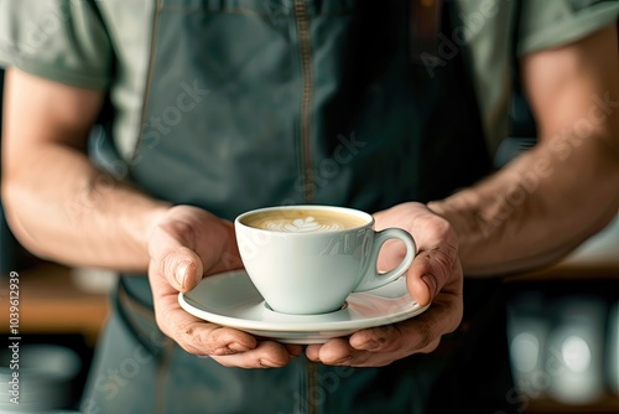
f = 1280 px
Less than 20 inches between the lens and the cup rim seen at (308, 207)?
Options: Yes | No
No
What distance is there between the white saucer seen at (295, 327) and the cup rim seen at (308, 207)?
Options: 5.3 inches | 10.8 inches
5.3 inches
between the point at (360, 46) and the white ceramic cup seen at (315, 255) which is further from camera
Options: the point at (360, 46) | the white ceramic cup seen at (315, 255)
the point at (360, 46)
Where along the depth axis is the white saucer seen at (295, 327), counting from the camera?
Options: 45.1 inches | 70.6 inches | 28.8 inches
28.8 inches
